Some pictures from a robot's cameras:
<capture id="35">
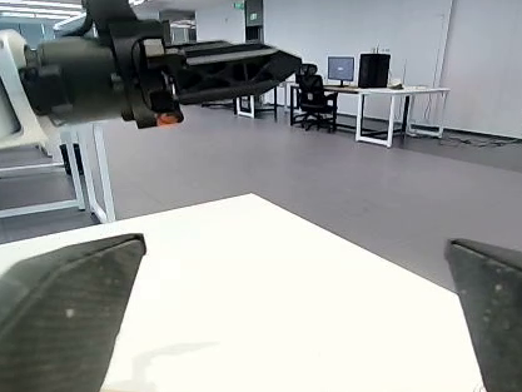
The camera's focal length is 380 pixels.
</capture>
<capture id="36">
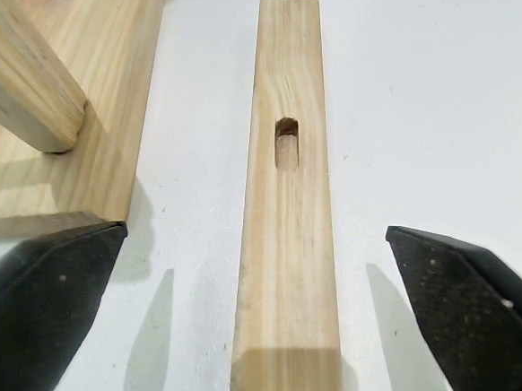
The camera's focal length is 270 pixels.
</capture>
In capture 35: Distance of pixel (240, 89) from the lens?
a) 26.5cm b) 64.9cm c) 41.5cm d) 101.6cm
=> a) 26.5cm
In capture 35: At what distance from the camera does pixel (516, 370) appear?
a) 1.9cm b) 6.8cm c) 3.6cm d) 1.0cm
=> b) 6.8cm
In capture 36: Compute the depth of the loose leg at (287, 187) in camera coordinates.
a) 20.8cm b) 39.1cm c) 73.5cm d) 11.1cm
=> d) 11.1cm
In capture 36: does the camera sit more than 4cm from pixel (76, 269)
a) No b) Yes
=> b) Yes
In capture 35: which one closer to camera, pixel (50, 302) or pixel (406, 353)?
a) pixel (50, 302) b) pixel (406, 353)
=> a) pixel (50, 302)
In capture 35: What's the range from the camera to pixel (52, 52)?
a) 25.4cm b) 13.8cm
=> a) 25.4cm
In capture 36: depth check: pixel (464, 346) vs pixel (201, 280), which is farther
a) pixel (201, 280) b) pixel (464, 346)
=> a) pixel (201, 280)
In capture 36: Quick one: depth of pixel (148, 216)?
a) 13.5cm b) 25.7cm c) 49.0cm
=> a) 13.5cm
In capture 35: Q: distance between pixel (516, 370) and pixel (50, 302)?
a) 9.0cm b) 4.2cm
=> a) 9.0cm
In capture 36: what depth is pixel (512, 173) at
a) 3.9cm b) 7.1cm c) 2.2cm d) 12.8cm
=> d) 12.8cm
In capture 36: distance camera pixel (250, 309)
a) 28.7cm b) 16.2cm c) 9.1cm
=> c) 9.1cm
